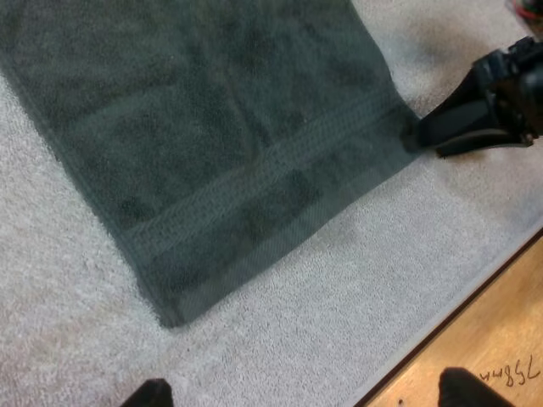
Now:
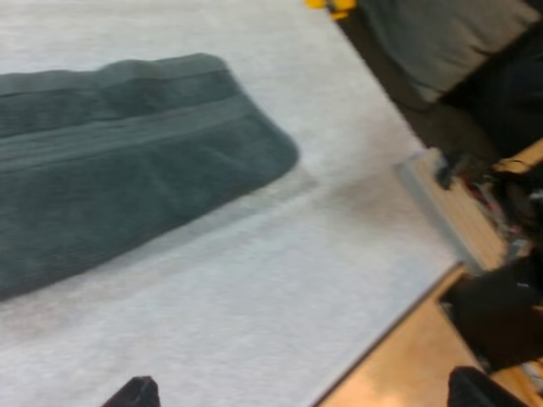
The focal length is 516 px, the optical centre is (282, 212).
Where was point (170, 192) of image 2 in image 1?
[280, 141]
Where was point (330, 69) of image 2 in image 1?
out of view
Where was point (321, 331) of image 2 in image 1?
[433, 273]
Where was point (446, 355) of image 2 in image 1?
out of view
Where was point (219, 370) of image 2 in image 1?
[332, 316]
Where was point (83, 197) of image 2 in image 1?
[200, 157]
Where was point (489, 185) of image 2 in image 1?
out of view
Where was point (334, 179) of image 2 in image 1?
hidden
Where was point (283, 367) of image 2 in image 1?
[394, 310]
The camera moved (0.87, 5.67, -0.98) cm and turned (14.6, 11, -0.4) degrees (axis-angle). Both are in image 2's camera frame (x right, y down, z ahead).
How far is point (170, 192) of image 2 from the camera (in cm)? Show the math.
Match in image 1: (280, 141)
Lens distortion: small
Corrected for the turn = (280, 141) rotated by (-14.6, -11, 0.4) degrees = (179, 273)
Parallax in y = 273 - 192 = 81 px
Pixels from centre = 273 - 212 = 61 px
Depth = (focal length * move down - pixels from centre * move ahead) / parallax = (516 * 5.67 - 61 * (-0.98)) / 81 = (2925.72 - (-59.78)) / 81 = 2985.5 / 81 = 36.9 cm
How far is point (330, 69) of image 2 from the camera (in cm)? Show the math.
Match in image 1: out of view, so can't triangulate
Estimated depth ≈ 57.3 cm
